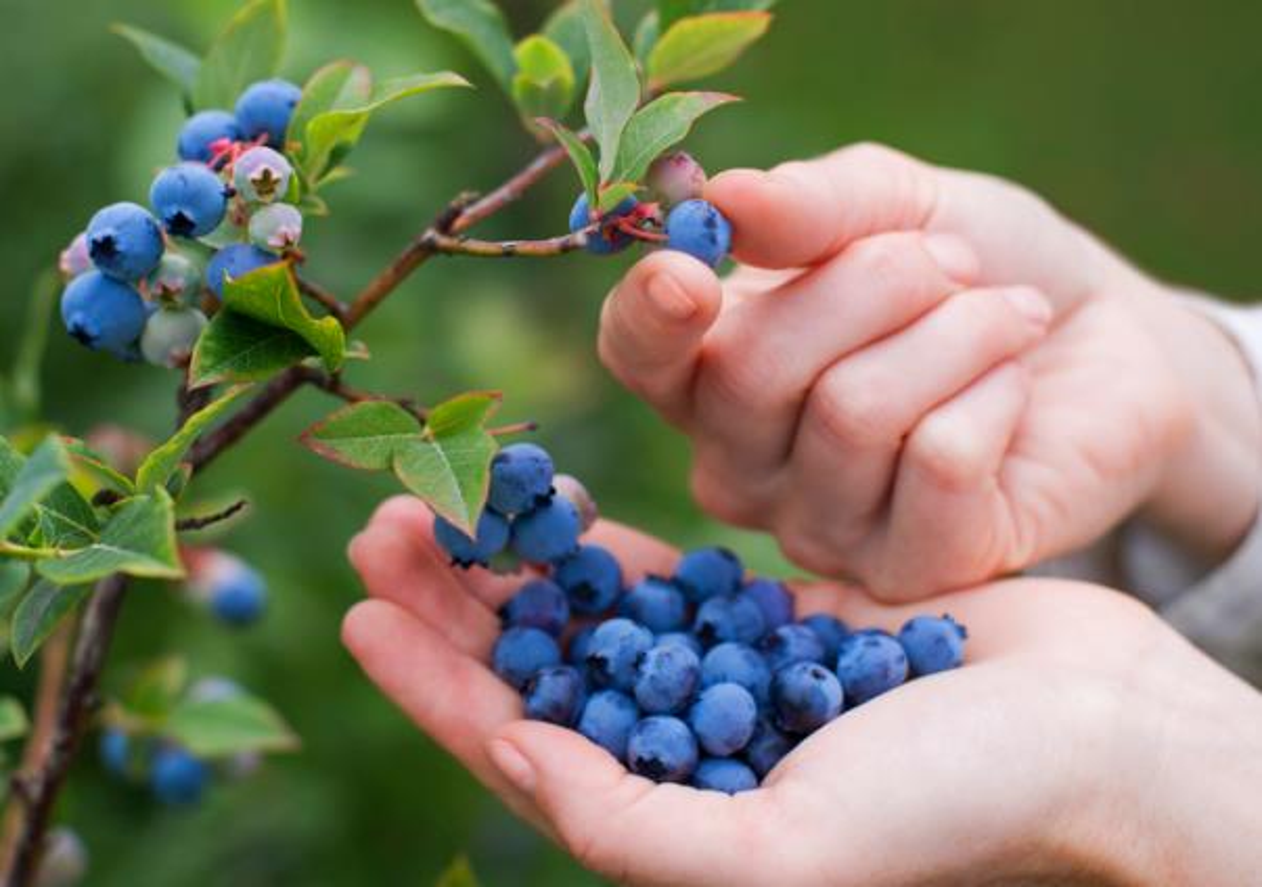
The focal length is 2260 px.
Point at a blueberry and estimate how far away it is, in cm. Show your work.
Position in the image: (103, 314)
Edges: (68, 285), (139, 337)
Apparent size = √((139 − 68)² + (337 − 285)²) = 88 px
Actual size ≈ 1.6 cm
Distance = focal length × actual size / apparent size = 2260 × 1.6 / 88 = 41.1 cm
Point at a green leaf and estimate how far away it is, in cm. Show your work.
Position in the image: (356, 118)
Edges: (304, 155), (451, 72)
Apparent size = √((451 − 304)² + (155 − 72)²) = 169 px
Actual size ≈ 3.0 cm
Distance = focal length × actual size / apparent size = 2260 × 3.0 / 169 = 40.1 cm
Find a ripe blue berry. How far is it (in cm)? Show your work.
Position in the image: (124, 241)
Edges: (105, 208), (143, 275)
Apparent size = √((143 − 105)² + (275 − 208)²) = 77 px
Actual size ≈ 1.3 cm
Distance = focal length × actual size / apparent size = 2260 × 1.3 / 77 = 38.2 cm
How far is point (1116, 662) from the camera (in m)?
0.458
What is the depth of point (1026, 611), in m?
0.481
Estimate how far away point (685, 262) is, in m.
0.420
